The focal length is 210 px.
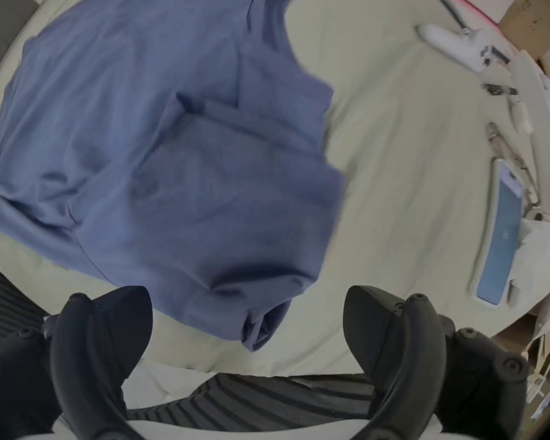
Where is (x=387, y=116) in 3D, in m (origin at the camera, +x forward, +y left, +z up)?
(0.155, -0.099, 0.084)

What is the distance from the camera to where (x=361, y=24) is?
0.503 feet

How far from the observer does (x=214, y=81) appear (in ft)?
0.519

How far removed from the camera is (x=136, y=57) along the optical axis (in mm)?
145

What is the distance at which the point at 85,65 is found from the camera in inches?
5.44

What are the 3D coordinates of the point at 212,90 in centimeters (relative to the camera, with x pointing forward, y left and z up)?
(16.0, 5.3, 11.4)

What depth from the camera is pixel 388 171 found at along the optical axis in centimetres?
17.4

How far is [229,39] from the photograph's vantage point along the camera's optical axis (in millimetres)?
149

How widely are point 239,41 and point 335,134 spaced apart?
0.411 feet

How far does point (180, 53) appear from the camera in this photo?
0.149 meters

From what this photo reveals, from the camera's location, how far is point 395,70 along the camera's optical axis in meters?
0.154

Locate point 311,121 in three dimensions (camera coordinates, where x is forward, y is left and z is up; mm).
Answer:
(164, -32, 80)

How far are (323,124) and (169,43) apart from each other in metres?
0.176

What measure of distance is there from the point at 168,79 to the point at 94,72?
0.366ft

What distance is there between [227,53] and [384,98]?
0.147 metres

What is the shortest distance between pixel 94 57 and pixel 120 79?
0.074 metres

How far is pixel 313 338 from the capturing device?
22.8 centimetres

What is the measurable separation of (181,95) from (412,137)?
0.697 ft
